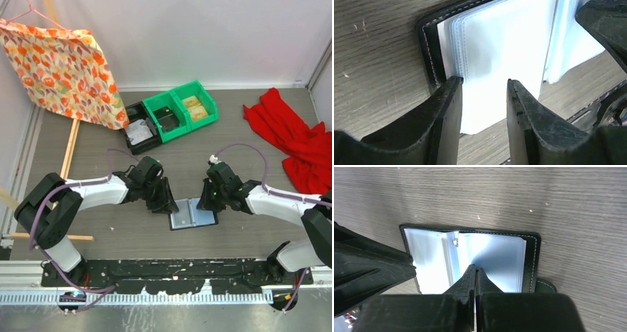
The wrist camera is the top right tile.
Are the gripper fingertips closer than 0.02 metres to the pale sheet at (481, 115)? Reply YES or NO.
NO
